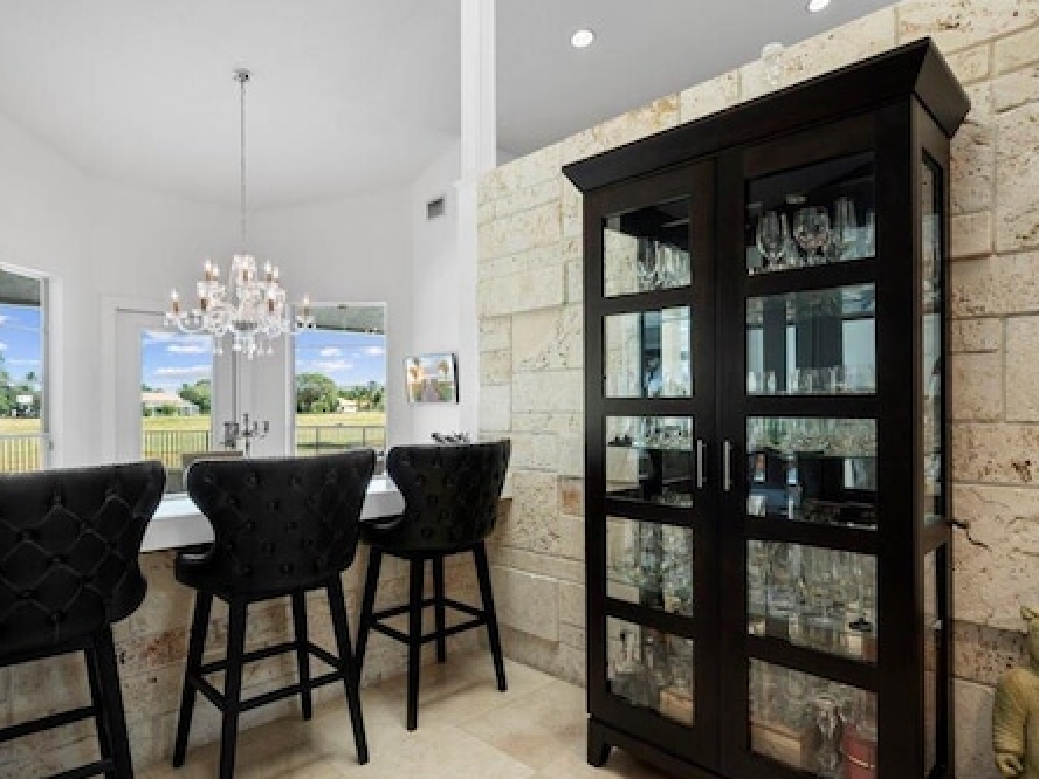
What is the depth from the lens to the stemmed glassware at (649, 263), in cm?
210.5
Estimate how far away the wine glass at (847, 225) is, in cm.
164.6
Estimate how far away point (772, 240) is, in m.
1.786
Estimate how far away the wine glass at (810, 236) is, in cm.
173.1
